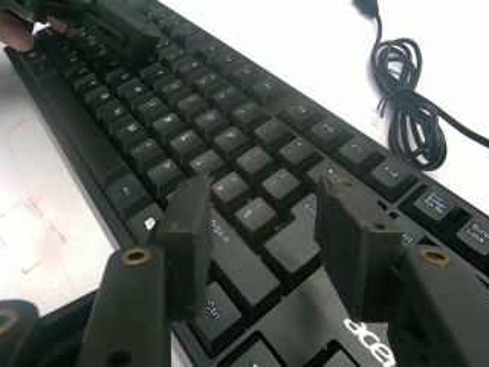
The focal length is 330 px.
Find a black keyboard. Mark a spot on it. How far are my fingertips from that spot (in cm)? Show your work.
Where the fingertips would meet: pixel (260, 208), depth: about 11.2 cm
Black keyboard: pixel (187, 116), depth: about 18.5 cm
Forward = object depth - fingertip depth = 18.5 - 11.2 = 7.3 cm
Right of the fingertips: about -3.5 cm
Down from the fingertips: about -4.6 cm
Distance = sqrt(forward^2 + right^2 + down^2) = sqrt(7.3^2 + (-3.5)^2 + (-4.6)^2) = 9.3 cm
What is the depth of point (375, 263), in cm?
7.3
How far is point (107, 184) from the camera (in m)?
0.166
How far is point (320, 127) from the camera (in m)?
0.169
